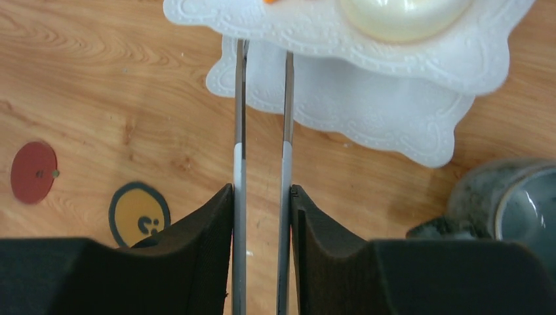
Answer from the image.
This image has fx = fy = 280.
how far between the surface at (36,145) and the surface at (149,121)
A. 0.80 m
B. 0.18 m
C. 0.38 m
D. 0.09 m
B
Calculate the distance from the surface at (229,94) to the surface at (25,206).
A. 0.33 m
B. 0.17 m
A
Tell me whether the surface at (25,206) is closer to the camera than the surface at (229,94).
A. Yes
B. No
B
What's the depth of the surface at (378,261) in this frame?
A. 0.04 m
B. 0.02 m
A
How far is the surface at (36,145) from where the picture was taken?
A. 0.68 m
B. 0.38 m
B
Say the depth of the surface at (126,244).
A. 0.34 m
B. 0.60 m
A
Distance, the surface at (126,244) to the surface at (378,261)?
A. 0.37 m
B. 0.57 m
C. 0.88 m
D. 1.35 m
A
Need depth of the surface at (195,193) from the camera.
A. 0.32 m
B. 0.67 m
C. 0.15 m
A
